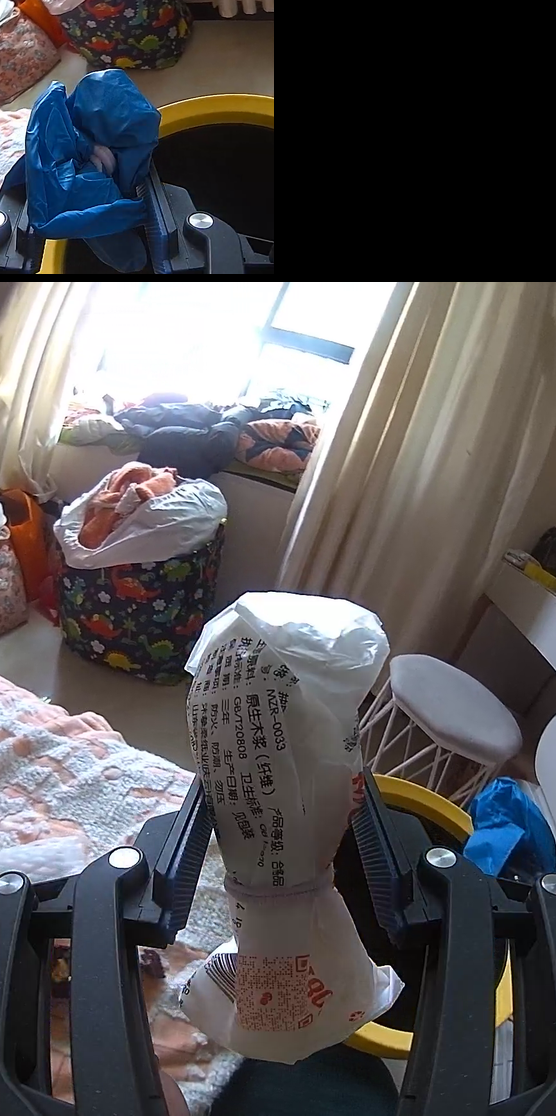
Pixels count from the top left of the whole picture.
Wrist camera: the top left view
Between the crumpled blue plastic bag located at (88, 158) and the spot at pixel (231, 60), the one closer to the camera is the crumpled blue plastic bag located at (88, 158).
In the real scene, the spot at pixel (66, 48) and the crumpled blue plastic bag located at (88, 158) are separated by 159.5 cm, point to point.
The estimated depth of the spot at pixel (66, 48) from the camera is 157.7 cm.
